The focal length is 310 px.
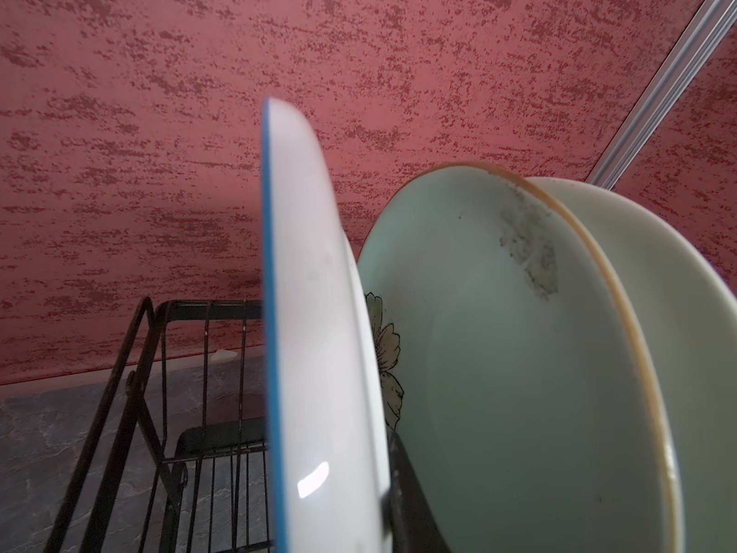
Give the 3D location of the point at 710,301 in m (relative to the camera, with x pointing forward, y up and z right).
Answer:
(0.098, -0.007, 0.105)

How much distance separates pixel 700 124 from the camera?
46.1 cm

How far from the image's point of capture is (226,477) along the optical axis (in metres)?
0.335

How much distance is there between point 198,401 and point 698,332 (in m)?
0.467

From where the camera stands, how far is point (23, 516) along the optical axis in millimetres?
288

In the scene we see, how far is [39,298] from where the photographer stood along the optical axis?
0.325 metres

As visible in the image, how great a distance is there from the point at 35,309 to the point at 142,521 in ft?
0.792

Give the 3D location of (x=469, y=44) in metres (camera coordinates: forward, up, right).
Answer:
(0.328, 0.228, 0.105)

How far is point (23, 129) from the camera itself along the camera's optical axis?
0.773 feet

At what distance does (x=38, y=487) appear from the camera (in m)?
0.305

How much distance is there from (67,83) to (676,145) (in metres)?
0.745

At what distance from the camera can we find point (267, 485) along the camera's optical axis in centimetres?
7.9

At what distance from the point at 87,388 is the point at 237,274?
226 mm

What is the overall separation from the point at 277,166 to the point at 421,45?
0.996 feet

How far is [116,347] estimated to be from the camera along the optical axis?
0.406 meters

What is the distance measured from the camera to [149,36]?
9.07 inches

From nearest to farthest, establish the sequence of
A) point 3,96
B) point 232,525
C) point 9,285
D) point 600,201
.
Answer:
point 232,525, point 600,201, point 3,96, point 9,285

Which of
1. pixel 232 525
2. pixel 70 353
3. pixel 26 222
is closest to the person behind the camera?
pixel 232 525

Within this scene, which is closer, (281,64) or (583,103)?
(281,64)

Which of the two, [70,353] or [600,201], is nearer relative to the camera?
[600,201]

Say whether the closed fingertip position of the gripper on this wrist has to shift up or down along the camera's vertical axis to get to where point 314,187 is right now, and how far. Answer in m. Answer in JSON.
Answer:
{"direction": "up", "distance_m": 0.072}

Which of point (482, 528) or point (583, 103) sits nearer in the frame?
point (482, 528)

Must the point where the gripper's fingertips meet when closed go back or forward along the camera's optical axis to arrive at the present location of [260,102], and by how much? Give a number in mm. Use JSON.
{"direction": "forward", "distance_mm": 192}

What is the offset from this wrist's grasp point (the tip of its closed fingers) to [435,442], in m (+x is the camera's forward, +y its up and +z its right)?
(0.050, -0.021, 0.034)

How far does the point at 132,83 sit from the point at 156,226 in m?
0.129

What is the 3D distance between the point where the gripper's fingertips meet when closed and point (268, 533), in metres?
0.029

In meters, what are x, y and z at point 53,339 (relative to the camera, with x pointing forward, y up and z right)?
(0.363, -0.071, -0.380)
